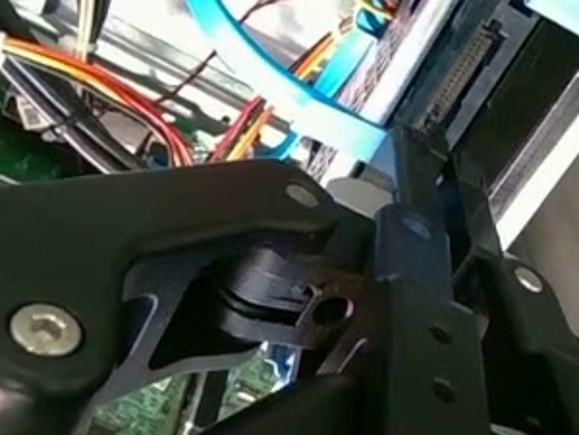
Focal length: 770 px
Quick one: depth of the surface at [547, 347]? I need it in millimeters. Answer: 104 millimeters
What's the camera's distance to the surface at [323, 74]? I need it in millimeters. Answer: 241 millimeters
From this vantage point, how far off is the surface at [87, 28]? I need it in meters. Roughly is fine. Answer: 0.25 meters
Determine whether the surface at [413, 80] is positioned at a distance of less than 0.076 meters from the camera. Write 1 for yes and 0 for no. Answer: 0
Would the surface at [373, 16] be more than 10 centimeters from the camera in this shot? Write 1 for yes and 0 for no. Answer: 1
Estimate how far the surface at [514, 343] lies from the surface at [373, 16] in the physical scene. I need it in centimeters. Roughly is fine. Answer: 12 centimeters
